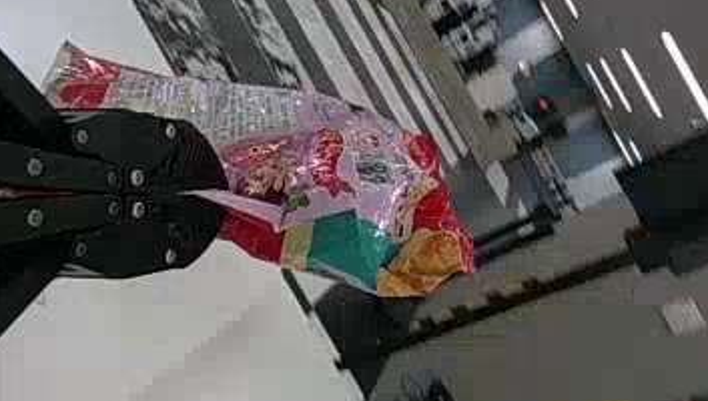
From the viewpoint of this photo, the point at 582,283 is 46 in away.
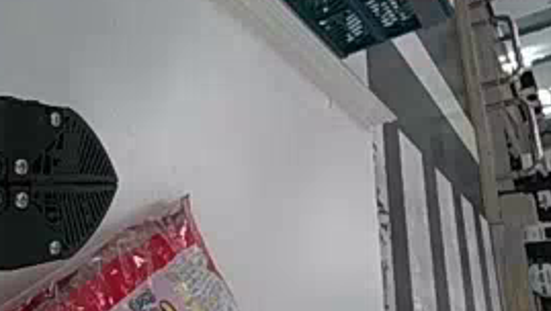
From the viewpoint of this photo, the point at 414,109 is 157 in away.
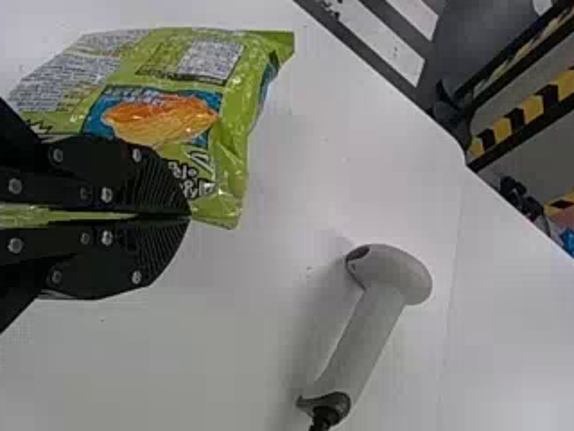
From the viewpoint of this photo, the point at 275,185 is 15 in away.
